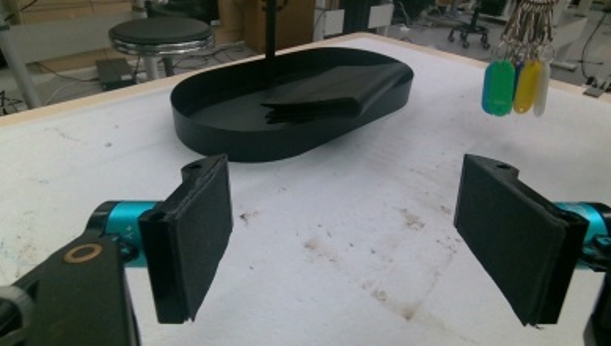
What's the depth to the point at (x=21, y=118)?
362 millimetres
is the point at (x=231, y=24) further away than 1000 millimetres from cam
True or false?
True
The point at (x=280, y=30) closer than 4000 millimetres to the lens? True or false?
True
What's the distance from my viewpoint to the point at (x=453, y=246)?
219 millimetres
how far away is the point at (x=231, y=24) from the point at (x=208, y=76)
2615 millimetres
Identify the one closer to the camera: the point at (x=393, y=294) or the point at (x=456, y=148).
The point at (x=393, y=294)
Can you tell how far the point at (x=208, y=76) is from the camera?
369 millimetres
